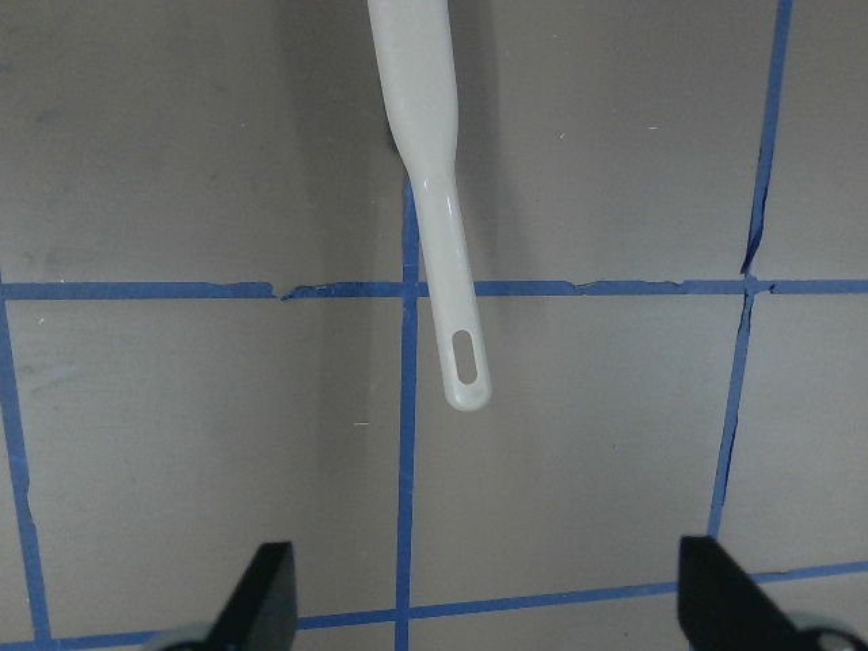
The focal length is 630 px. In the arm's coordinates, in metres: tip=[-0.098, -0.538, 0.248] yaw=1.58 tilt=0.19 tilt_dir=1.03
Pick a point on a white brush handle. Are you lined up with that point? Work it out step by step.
White brush handle: at (411, 27)
Going straight down, the gripper lands at: (392, 343)
Offset right in the image ≈ 0.008 m
Offset up in the image ≈ 0.172 m
Image right, in the arm's axes = (cos(yaw), sin(yaw)) = (cos(1.58), sin(1.58)) = (-0.009, 1.000)
Image up, in the arm's axes = (-sin(yaw), cos(yaw)) = (-1.000, -0.009)
Move = offset right × image right + offset up × image up = 0.008 × (-0.009, 1.000) + 0.172 × (-1.000, -0.009) = (-0.172, 0.006) m
Target = tip + move = (-0.098, -0.538) + (-0.172, 0.006) = (-0.270, -0.532) m
Length of the move = √((-0.172)² + 0.006²) = 0.172 m
Lined up (within 0.02 m)? 0.172 ≥ 0.02, so no
